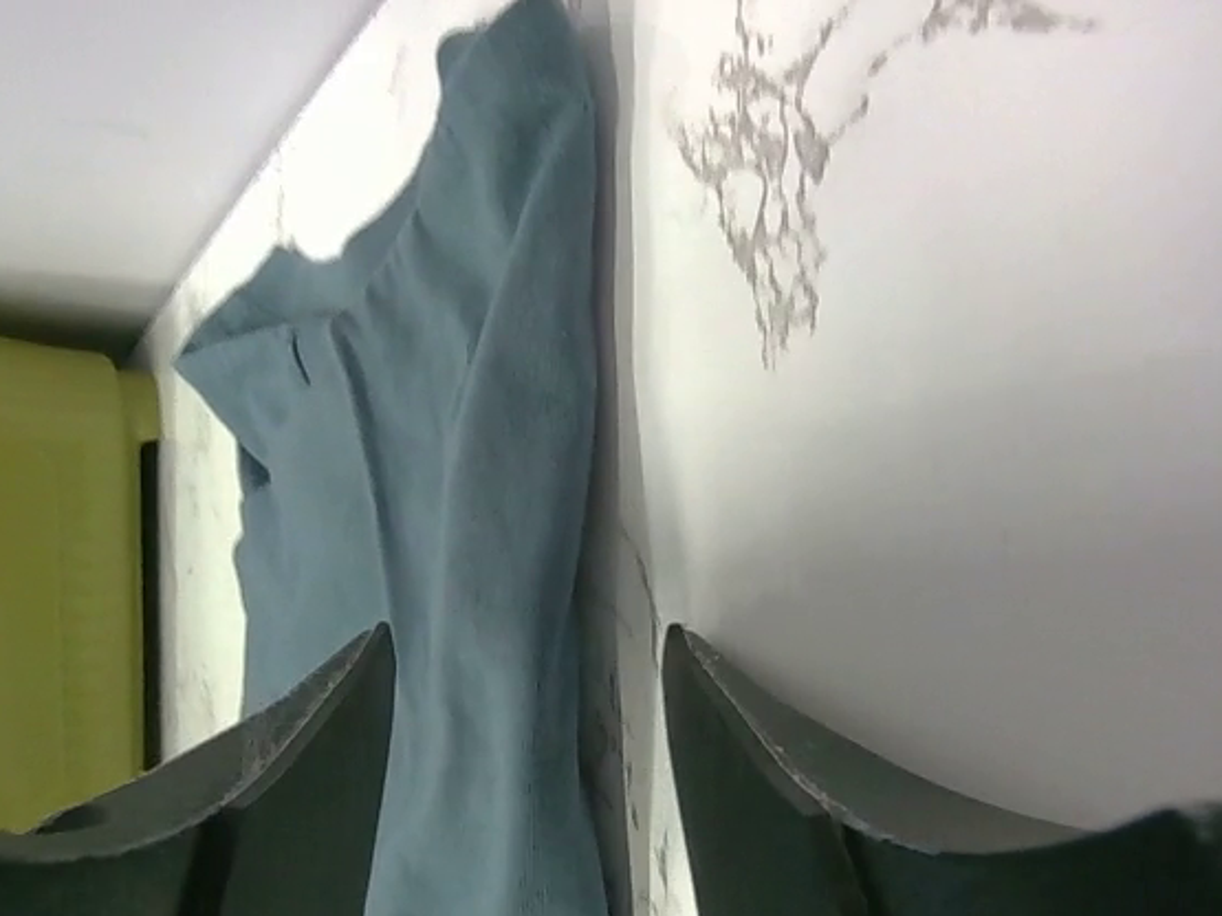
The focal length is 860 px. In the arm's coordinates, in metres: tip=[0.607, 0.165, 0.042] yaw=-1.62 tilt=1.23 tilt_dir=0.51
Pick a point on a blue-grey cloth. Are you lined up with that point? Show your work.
Blue-grey cloth: pixel (399, 384)
Where the gripper would land if lowered vertically: (642, 643)
Error right in the picture ≈ -0.083 m
Error up in the picture ≈ 0.065 m
Picture right, in the arm's axes = (cos(yaw), sin(yaw)) = (cos(-1.62), sin(-1.62)) = (-0.049, -0.999)
Picture up, in the arm's axes = (-sin(yaw), cos(yaw)) = (0.999, -0.049)
Move = error right * picture right + error up * picture up = -0.083 * (-0.049, -0.999) + 0.065 * (0.999, -0.049) = (0.069, 0.080) m
Target = tip + move = (0.607, 0.165) + (0.069, 0.080) = (0.676, 0.245) m
Length of the move = sqrt(0.069^2 + 0.080^2) = 0.106 m
Lined up (within 0.02 m)? 0.106 >= 0.02, so no
